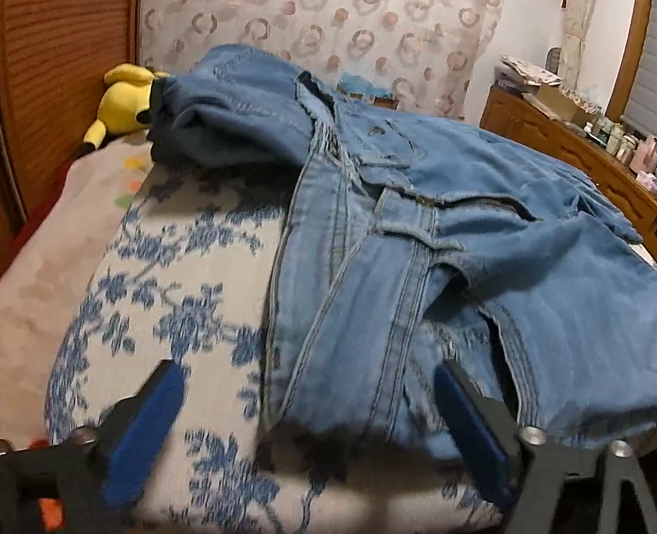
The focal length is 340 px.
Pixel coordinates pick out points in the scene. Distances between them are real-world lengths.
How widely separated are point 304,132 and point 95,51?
0.878 metres

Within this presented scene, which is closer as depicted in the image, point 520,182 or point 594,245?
point 594,245

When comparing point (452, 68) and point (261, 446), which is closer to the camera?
point (261, 446)

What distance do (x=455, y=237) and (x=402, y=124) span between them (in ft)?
0.836

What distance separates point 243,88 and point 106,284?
0.568ft

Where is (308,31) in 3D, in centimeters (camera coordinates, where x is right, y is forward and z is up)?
(-9.5, 165.9, 136.1)

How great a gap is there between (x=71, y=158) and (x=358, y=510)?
36.10 inches

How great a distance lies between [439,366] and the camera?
105 mm

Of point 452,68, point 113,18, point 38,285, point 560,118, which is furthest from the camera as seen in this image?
point 452,68

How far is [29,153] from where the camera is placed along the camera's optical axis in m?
0.480

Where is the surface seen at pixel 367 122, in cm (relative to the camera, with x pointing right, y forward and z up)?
(4.8, 38.4, 17.1)

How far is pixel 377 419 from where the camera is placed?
0.117 metres

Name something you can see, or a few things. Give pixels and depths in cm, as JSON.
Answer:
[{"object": "yellow plush toy", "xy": [120, 100], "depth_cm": 71.4}, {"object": "blue floral cover", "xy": [181, 290], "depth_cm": 16.5}, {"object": "jeans", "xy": [456, 246], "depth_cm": 18.6}]

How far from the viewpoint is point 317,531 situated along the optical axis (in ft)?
0.331

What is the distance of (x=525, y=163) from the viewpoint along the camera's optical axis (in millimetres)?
412

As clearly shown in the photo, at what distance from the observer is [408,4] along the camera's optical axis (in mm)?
1582

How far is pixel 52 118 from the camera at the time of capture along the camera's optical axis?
1.774 feet

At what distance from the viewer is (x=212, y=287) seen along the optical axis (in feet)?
0.563
